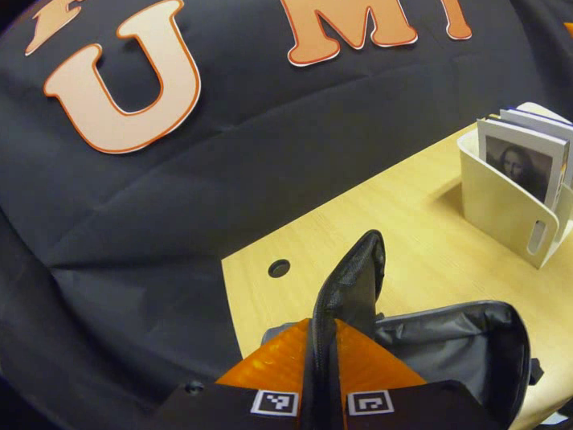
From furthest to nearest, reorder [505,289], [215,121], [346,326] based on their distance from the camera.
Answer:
[215,121] → [505,289] → [346,326]

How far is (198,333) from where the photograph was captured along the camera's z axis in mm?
702

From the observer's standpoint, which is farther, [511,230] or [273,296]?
[273,296]

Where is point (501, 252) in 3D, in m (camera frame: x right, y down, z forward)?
(0.411, 0.084, 0.361)

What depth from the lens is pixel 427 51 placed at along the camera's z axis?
0.476m

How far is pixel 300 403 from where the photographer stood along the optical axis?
60 millimetres

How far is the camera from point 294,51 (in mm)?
426

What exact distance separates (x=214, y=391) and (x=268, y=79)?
547mm

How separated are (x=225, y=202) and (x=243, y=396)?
57.2cm

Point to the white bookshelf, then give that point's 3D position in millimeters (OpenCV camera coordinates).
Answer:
(502,210), at (376, -10, 333)

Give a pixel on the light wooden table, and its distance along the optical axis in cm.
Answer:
(415, 242), 48.8 cm

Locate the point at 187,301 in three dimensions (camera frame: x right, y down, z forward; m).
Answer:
(-0.306, 0.295, 0.701)

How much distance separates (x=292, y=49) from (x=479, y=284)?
62.6 cm

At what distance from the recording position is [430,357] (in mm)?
272

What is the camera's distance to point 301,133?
22.38 inches

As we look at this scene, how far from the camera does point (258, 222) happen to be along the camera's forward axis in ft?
2.224

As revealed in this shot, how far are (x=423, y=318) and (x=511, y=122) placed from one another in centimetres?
42.6

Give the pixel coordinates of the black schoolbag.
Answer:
(470,346)

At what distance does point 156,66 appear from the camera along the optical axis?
0.361 metres

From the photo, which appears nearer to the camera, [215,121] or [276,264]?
[215,121]
